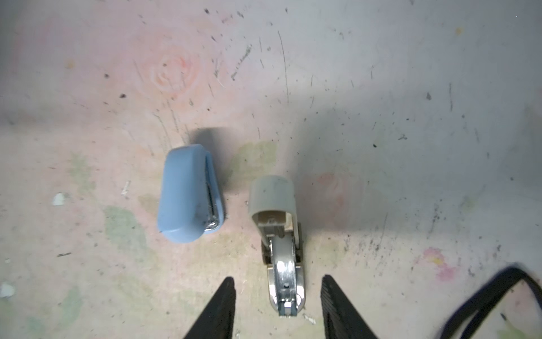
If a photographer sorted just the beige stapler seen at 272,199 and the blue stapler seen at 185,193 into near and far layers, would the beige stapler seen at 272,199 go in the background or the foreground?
the foreground
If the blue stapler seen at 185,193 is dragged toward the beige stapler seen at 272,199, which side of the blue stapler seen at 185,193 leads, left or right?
right
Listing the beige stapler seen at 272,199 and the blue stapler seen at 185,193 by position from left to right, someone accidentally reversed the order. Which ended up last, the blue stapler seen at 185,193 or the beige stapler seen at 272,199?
the blue stapler
